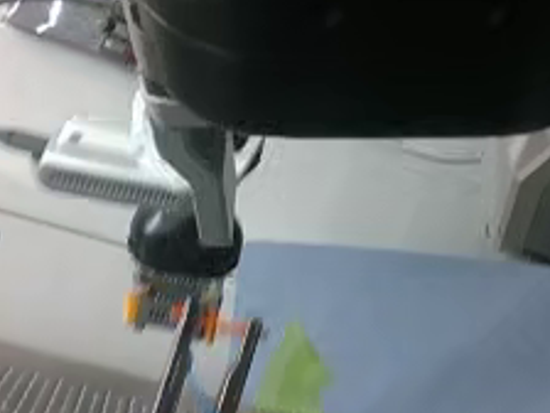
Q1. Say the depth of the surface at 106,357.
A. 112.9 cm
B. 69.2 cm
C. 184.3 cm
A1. A. 112.9 cm

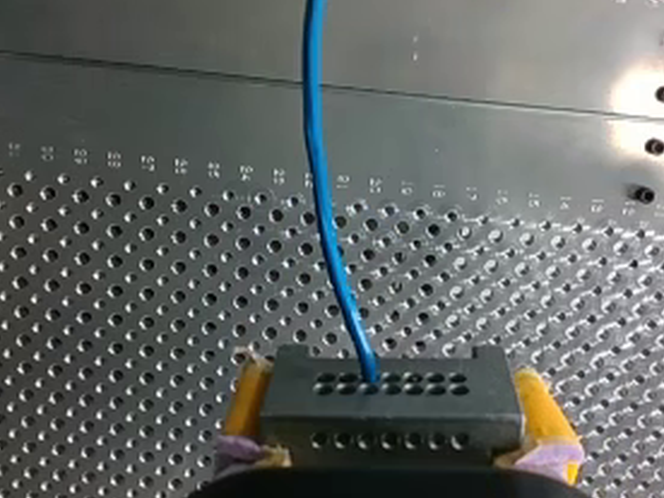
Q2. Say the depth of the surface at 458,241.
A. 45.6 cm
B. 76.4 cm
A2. A. 45.6 cm

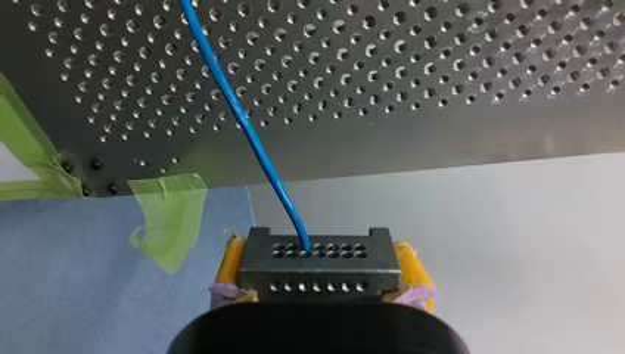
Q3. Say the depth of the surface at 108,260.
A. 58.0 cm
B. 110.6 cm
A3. A. 58.0 cm

